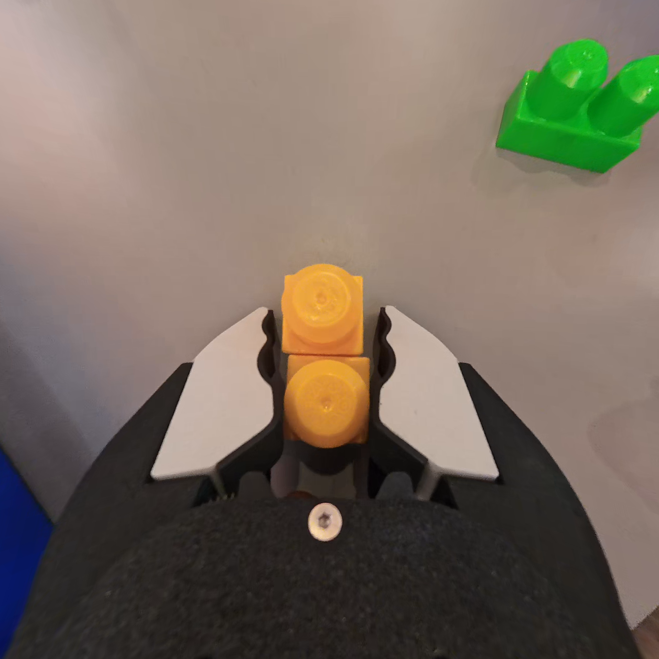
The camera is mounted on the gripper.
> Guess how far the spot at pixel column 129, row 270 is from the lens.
5.9in.
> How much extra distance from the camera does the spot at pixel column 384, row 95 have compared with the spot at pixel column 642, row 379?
1.1in.
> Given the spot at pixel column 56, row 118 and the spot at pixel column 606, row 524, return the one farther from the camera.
The spot at pixel column 56, row 118.
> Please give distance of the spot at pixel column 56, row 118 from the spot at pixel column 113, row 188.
2.4in.
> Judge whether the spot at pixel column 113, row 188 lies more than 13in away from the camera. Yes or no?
No.
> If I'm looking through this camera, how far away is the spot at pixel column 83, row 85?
6.7in.
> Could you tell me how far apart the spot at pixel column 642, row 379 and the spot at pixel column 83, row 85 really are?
14.1in.
